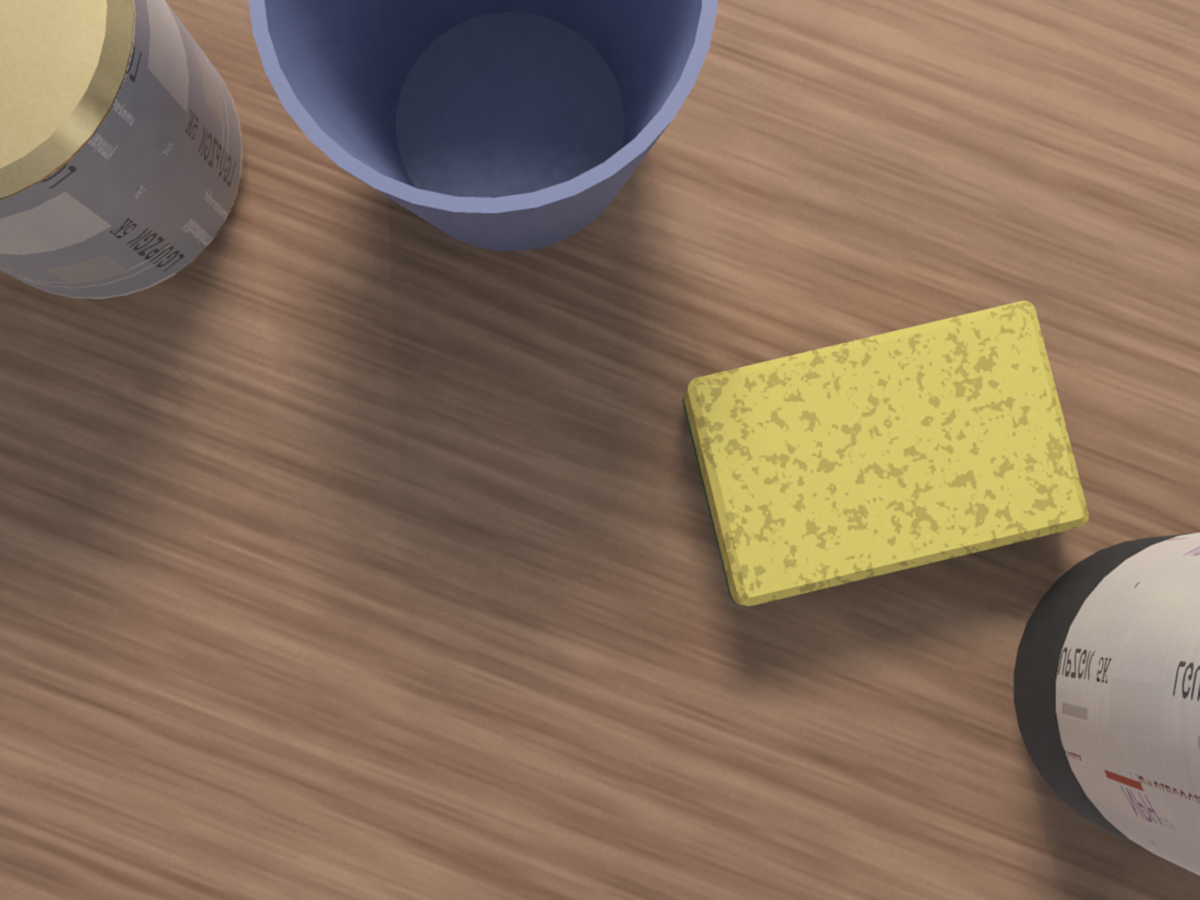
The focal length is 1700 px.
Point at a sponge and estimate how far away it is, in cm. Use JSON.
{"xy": [883, 454], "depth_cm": 40.0}
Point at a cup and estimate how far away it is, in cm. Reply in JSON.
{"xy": [486, 100], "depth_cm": 43.2}
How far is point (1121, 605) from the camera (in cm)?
35.8
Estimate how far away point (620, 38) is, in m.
0.413
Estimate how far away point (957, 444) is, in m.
0.401
